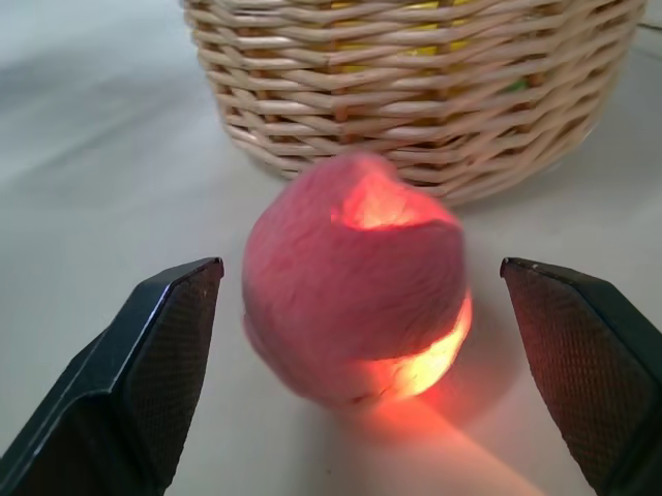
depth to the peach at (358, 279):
8.6 cm.
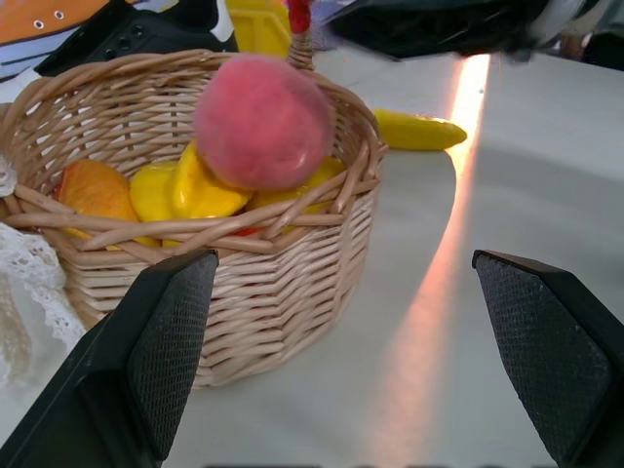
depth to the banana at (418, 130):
38.2 cm.
